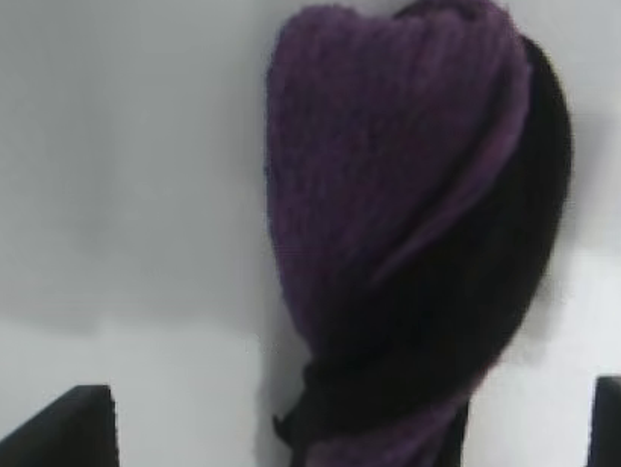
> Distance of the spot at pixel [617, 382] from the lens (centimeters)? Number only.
11.3
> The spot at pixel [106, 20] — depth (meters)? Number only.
0.146
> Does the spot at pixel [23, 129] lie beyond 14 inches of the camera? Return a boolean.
False
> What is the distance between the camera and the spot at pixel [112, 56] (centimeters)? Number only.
14.8
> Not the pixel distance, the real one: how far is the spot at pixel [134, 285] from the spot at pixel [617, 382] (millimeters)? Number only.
97
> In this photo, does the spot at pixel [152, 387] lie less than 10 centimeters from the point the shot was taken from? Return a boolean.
False
